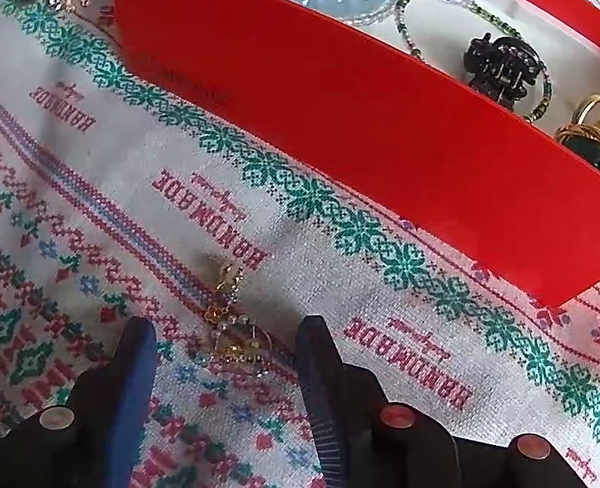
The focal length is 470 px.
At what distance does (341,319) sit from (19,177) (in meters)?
0.106

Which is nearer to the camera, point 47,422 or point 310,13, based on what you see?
point 47,422

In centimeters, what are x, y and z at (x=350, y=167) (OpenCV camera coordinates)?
(1.5, -2.2, 13.5)

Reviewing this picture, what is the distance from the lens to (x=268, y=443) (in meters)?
0.109

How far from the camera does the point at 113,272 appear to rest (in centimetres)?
11.9

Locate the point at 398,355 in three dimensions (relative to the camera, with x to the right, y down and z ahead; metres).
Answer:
(0.027, 0.030, 0.120)

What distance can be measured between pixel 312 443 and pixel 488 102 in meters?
0.091

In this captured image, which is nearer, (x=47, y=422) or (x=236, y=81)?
(x=47, y=422)

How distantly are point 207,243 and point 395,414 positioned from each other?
0.071 metres

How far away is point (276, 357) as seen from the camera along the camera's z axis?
0.387 feet

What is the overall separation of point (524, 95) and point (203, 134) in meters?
0.099

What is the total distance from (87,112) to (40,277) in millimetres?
58

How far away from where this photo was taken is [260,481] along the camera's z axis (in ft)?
0.340

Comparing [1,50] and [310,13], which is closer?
[310,13]

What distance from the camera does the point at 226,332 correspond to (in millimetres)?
119

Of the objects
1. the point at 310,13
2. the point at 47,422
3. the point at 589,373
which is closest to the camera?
the point at 47,422

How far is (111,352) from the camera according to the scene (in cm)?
10.9

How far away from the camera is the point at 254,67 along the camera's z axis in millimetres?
121

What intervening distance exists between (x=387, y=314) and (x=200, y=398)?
0.176 feet

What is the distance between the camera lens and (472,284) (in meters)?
0.133

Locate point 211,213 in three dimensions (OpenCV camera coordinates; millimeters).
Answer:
(-25, -9, 130)

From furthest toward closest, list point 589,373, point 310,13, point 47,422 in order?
point 589,373, point 310,13, point 47,422

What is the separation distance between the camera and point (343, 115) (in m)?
0.120
